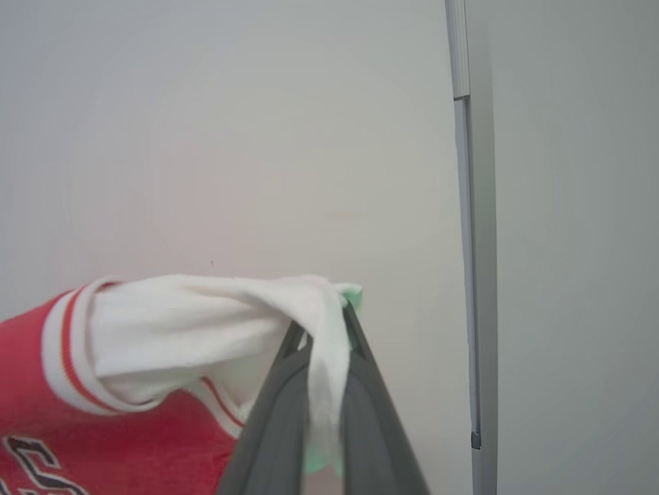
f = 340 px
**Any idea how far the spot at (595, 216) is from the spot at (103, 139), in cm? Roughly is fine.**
49

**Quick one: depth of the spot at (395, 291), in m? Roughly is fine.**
0.34

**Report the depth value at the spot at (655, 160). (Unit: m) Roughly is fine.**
0.32

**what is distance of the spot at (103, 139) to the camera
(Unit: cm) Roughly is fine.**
34

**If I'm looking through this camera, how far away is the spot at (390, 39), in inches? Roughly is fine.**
12

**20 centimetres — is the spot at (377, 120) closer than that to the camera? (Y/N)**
N

